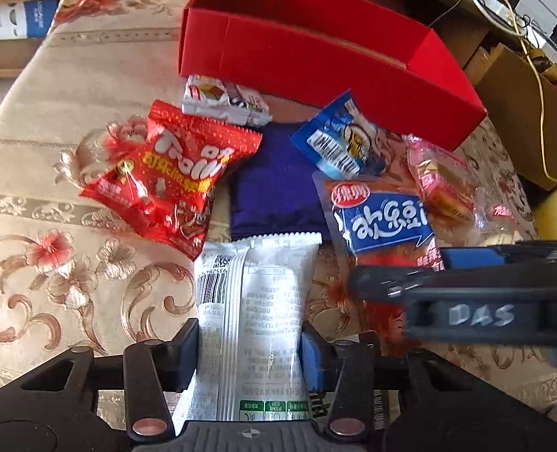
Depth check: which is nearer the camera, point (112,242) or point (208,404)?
Point (208,404).

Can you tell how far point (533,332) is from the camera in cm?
Roughly 7.5 centimeters.

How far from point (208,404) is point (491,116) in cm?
Roughly 67.2 centimeters.

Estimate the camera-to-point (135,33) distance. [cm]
Roughly 28.7 centimeters.

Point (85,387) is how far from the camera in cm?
Roughly 6.7 centimeters.

